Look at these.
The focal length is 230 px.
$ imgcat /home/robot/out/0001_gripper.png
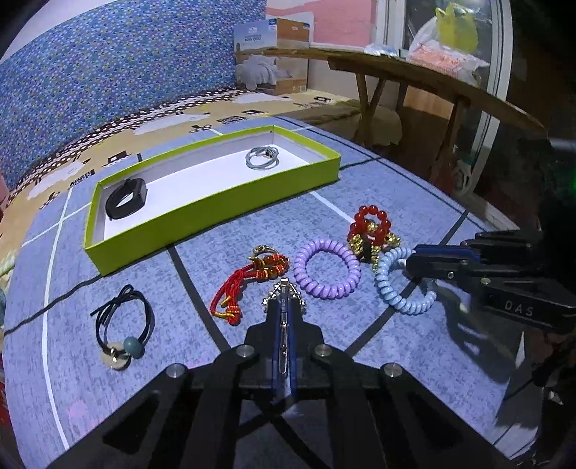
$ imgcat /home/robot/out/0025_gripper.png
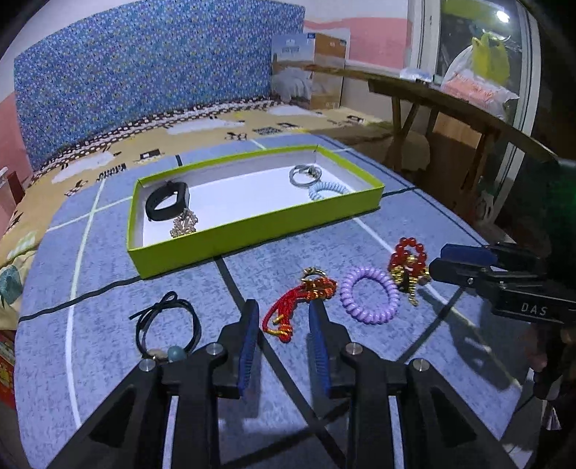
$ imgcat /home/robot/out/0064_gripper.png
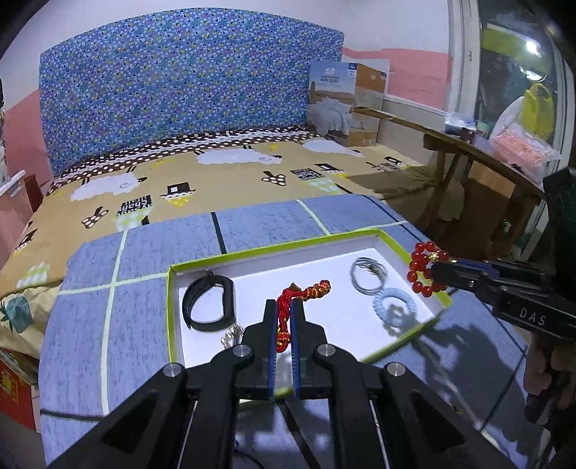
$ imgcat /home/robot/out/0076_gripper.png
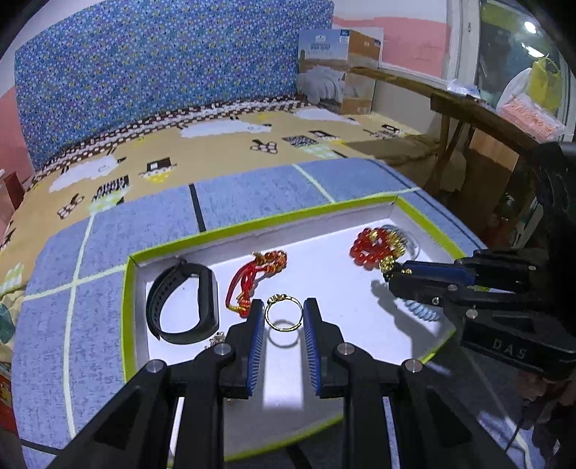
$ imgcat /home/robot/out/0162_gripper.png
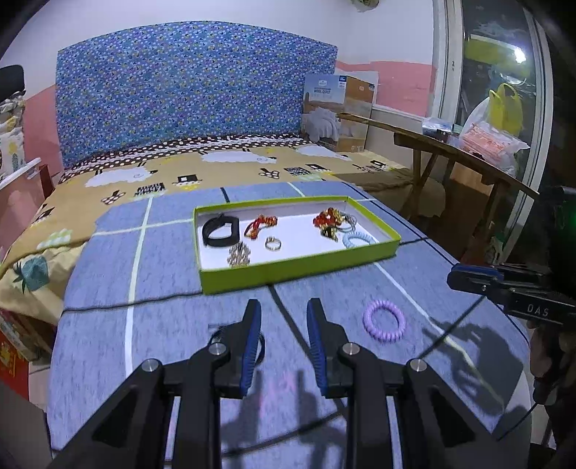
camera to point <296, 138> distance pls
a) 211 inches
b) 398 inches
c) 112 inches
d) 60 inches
d
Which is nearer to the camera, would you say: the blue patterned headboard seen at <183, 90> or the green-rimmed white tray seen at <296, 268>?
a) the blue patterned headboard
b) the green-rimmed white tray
b
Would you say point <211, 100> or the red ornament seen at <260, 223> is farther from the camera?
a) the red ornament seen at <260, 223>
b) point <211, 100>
b
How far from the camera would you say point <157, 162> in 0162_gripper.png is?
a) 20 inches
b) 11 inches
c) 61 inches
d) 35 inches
d
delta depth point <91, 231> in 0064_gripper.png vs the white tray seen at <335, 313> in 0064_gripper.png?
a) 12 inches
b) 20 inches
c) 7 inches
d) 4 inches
c
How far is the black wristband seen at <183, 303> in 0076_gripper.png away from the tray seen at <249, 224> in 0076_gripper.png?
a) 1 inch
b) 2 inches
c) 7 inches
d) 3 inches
d
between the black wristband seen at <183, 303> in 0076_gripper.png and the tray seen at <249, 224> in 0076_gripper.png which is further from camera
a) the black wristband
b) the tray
b
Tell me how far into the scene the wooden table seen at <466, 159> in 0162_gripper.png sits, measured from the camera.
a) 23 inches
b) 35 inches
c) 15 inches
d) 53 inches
c
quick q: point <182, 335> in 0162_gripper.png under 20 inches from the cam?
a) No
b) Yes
b
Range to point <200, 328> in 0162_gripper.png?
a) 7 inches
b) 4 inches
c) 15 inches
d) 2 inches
a
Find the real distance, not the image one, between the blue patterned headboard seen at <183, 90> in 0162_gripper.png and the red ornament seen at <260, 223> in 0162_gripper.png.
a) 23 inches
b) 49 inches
b
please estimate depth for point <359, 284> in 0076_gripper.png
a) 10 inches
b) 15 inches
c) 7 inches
c
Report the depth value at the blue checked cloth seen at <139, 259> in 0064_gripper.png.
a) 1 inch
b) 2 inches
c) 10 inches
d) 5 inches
c
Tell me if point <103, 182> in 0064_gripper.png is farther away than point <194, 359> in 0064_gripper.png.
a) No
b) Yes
b
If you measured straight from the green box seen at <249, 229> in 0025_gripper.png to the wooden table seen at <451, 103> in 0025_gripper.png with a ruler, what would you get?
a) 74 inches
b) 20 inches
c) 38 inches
b
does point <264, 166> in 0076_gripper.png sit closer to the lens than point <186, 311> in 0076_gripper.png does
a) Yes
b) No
b
